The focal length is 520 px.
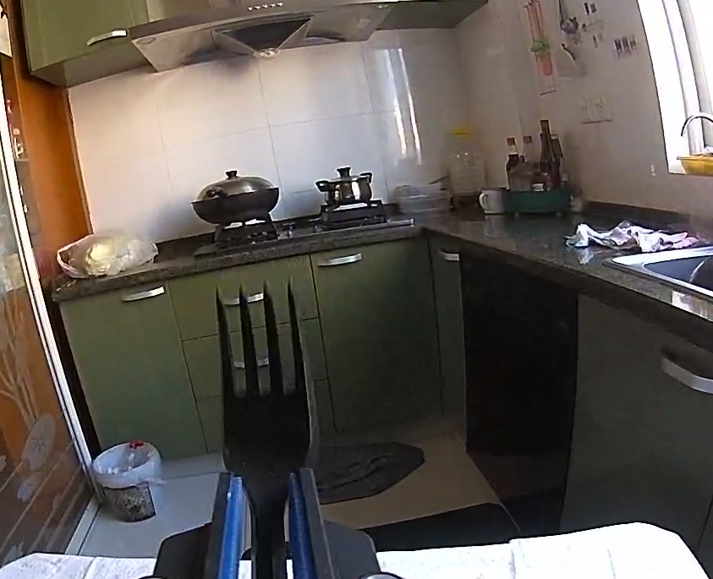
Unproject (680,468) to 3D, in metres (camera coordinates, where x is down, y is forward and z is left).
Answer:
(0.230, 0.618, -0.484)

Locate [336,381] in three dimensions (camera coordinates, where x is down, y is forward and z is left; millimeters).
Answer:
(324, 1822, 70)

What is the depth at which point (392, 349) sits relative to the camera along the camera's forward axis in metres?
1.83

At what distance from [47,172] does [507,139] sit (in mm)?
1798

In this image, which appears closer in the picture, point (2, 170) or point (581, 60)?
point (2, 170)

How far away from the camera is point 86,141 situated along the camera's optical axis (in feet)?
6.54

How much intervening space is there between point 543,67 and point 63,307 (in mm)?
1902

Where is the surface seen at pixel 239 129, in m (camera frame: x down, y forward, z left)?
(-0.691, 2.115, 0.470)

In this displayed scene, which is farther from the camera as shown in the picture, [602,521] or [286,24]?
[286,24]

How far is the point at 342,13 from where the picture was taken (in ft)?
5.68

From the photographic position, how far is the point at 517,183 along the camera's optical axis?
1768 mm

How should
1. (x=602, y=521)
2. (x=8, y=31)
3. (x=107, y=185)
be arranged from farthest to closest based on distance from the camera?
(x=107, y=185) → (x=8, y=31) → (x=602, y=521)

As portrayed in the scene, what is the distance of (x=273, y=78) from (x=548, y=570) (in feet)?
7.07

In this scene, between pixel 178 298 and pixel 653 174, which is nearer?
pixel 653 174

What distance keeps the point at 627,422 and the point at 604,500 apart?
0.19 metres

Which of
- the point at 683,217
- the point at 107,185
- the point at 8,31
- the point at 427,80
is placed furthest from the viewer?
the point at 427,80

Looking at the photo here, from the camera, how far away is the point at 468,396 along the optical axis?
1.60 metres

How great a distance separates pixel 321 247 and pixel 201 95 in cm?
94.0

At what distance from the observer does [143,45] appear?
160.1 centimetres

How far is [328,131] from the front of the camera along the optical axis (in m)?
2.19

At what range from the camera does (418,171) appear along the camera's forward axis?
7.521ft

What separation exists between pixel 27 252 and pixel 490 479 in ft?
5.34

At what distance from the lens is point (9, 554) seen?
96.5 centimetres
